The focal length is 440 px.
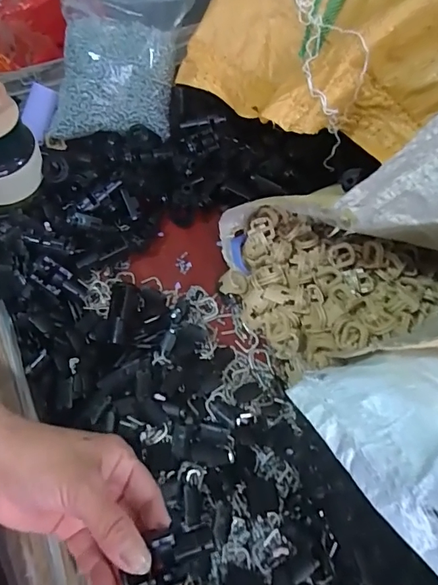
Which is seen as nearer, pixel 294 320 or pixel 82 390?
pixel 82 390

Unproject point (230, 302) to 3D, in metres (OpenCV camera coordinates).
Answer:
(0.009, 0.007, 0.434)

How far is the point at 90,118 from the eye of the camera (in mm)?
427

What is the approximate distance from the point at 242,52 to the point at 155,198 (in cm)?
17.4

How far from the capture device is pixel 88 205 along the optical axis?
0.411 metres

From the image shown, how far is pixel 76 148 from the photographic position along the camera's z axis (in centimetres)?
46.2

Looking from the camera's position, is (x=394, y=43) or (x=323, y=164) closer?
(x=394, y=43)

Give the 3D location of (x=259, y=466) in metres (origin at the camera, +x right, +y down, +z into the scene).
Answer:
(0.029, 0.133, 0.378)

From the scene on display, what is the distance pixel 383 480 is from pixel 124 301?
228mm

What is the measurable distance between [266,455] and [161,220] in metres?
0.232

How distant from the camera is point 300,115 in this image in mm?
373

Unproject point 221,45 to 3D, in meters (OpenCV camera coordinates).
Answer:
(0.003, -0.251, 0.420)

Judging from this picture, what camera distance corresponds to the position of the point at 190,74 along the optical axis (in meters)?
0.421

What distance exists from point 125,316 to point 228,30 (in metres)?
0.300

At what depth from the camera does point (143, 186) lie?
420 mm

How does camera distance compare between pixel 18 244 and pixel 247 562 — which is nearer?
pixel 247 562

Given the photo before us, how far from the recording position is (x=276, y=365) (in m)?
0.422

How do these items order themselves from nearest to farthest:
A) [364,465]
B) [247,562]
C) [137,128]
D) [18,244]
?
[364,465] → [247,562] → [18,244] → [137,128]

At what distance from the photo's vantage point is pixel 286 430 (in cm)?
38.9

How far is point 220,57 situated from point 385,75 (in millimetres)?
156

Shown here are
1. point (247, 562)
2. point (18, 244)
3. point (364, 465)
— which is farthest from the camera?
point (18, 244)

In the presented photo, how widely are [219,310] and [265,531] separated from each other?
6.82 inches

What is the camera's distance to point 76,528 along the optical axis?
292mm
